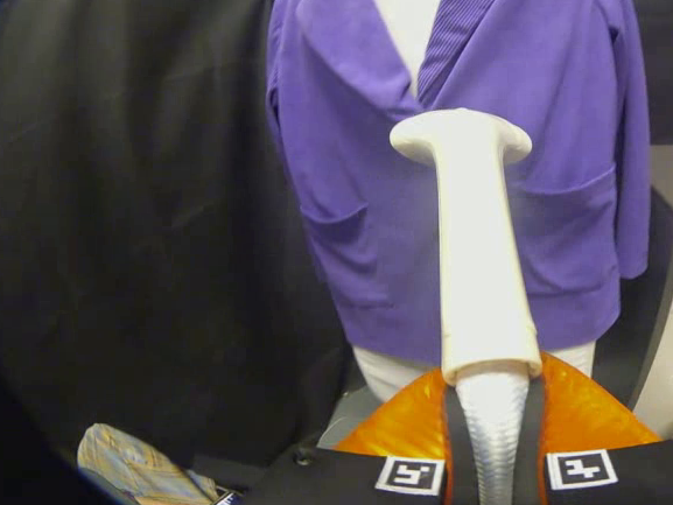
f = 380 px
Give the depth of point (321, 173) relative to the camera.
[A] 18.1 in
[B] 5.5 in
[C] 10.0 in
A
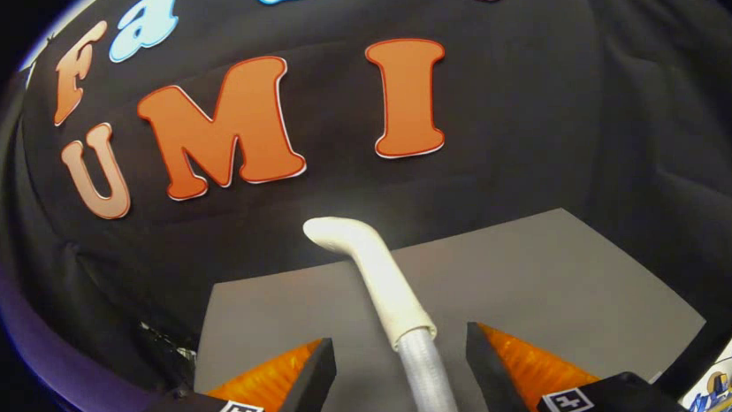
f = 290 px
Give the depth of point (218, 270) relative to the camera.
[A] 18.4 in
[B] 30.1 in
B
